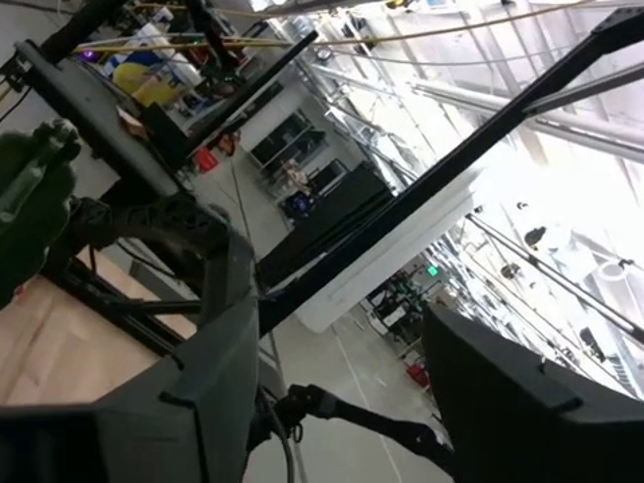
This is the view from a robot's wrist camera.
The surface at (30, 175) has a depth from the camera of 216mm.
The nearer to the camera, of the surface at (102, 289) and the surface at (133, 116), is the surface at (102, 289).
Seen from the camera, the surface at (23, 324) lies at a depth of 593mm.
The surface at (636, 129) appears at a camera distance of 2753mm.
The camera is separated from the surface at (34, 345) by 584mm.
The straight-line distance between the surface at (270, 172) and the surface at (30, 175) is 5075mm.
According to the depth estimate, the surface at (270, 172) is 5206mm from the camera.
